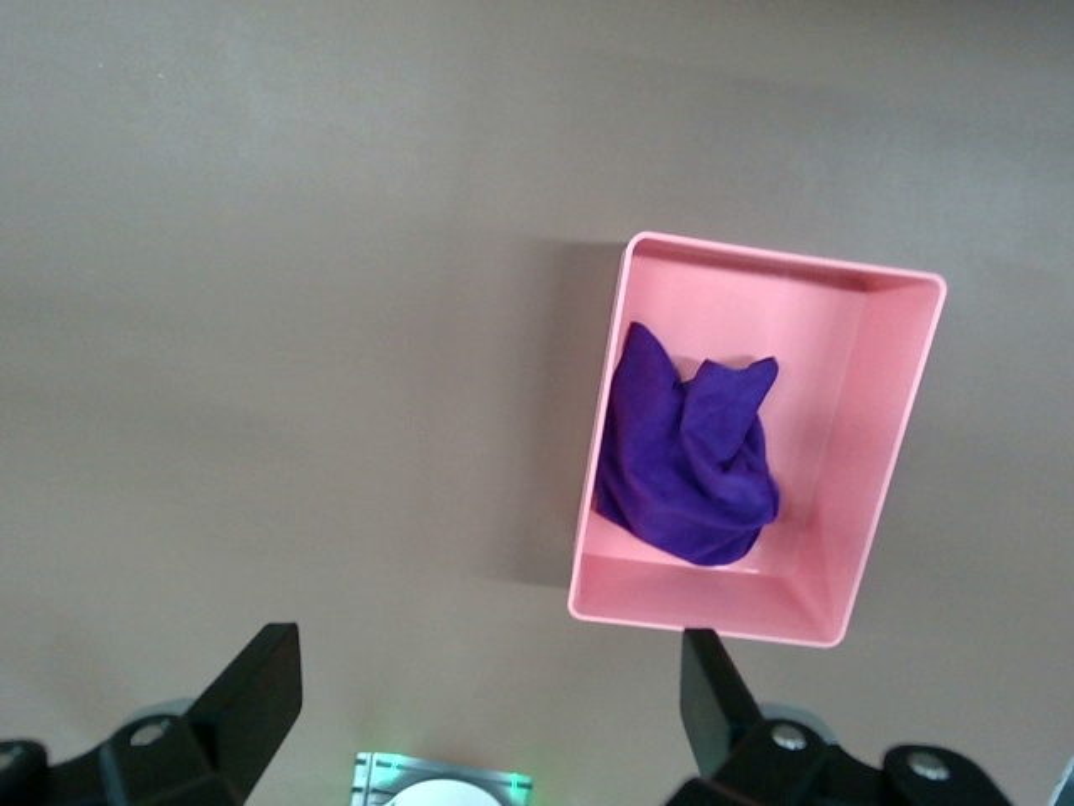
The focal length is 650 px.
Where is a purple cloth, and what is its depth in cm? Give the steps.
Pixel: (683, 479)
Opposite edges: (668, 551), (716, 364)
Span in the image = √((716 − 668)² + (551 − 364)²) = 193 px
Physical span ≈ 18.5 cm
Distance from the camera = focal length × physical span ÷ span in the image = 650 × 18.5 ÷ 193 = 62.3 cm
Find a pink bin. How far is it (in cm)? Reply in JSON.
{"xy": [848, 328], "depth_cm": 59.3}
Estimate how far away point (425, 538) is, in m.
0.646
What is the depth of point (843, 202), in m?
0.561
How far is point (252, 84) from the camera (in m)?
0.535
